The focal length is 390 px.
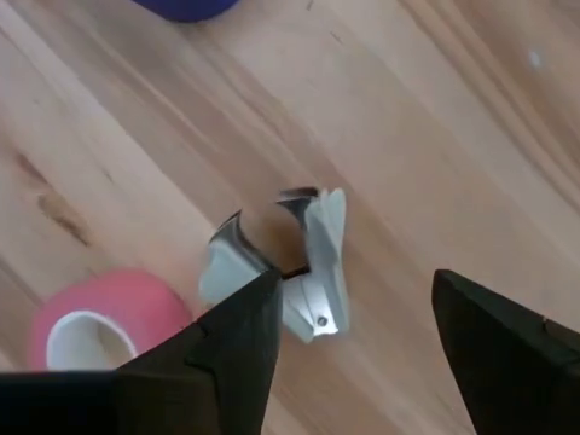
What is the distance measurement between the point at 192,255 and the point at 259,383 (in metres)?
0.09

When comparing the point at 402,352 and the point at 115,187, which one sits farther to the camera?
the point at 115,187

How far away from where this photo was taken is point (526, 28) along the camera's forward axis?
11.5 centimetres

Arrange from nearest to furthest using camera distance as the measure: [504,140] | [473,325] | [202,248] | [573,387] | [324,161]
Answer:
[573,387], [473,325], [504,140], [324,161], [202,248]

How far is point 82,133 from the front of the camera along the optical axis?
171 millimetres

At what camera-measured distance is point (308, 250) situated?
5.08 inches

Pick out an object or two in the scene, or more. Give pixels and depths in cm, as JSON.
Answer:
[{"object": "staple remover", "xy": [326, 264], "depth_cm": 13.0}]

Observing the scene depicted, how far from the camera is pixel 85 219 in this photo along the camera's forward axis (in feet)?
0.58

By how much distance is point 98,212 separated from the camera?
0.575 feet

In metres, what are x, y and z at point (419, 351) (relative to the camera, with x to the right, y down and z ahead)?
(0.049, 0.050, 0.142)

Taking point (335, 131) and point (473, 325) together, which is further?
point (335, 131)

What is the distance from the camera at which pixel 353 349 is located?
5.89 inches

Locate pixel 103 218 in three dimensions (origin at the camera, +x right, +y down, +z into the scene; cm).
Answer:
(-8.0, 0.0, 17.5)

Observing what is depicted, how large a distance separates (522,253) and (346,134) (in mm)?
73

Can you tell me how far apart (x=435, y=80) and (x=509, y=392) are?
0.321 ft

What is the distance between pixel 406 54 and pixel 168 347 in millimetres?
114

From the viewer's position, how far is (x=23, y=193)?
186mm

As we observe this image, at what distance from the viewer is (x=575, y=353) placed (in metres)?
0.06
